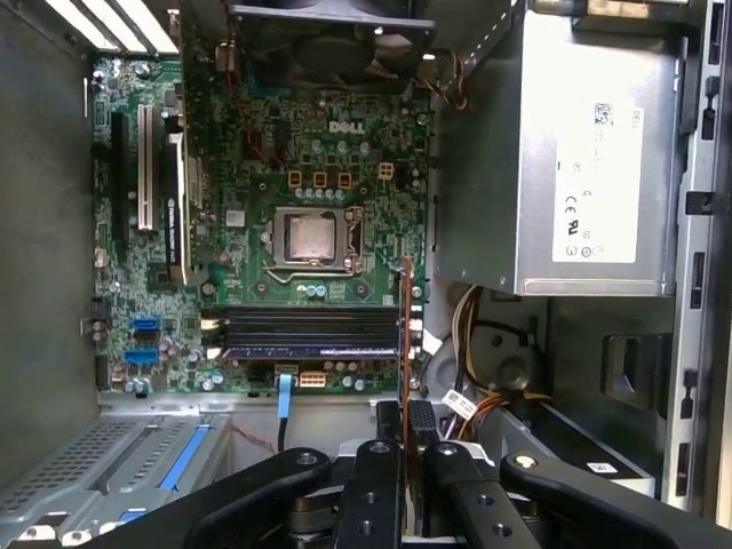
The z-distance from the camera to point x=341, y=263 is 0.340 m.
In the comparison between point x=662, y=117 and point x=512, y=373, the closer to the camera is point x=662, y=117.
From the lens, point x=219, y=504 is about 0.088 m away.
From where the picture was taken, point x=508, y=247 is about 0.219 m away.
Depth-wise, point x=614, y=114 exceeds point x=279, y=467 by 0.107 m.
